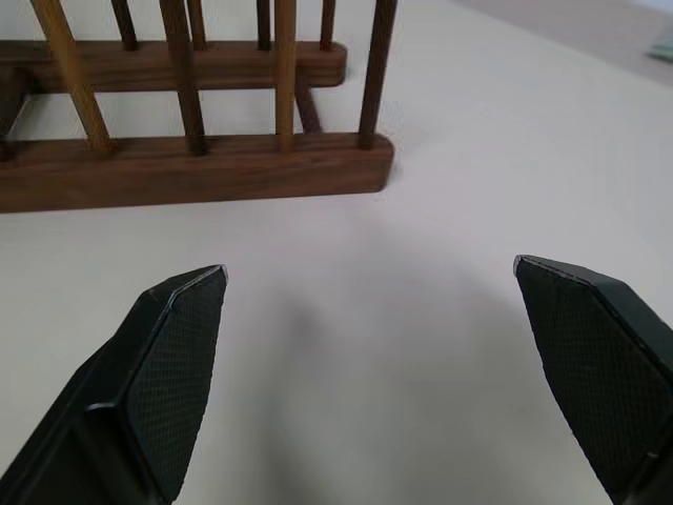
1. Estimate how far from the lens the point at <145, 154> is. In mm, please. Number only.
187
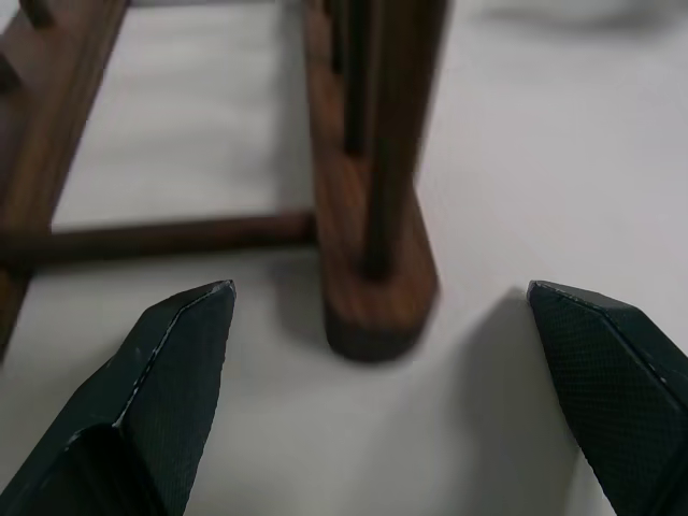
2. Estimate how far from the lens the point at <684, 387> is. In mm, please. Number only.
59
